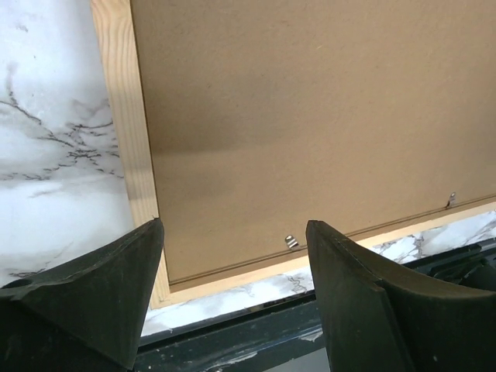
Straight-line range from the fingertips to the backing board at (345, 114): 120 mm.
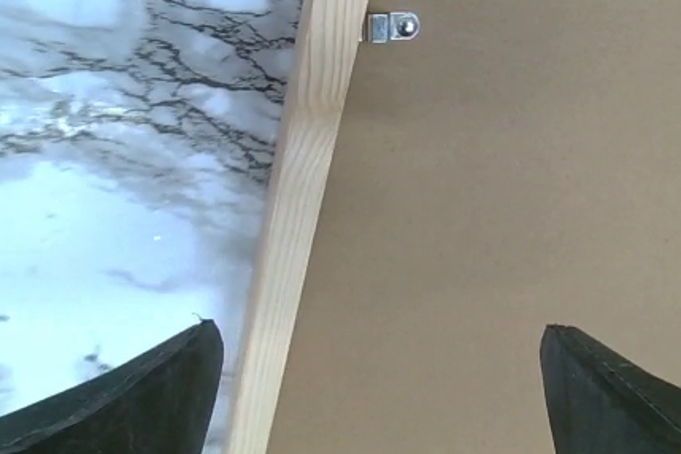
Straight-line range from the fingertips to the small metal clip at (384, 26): 94 mm.
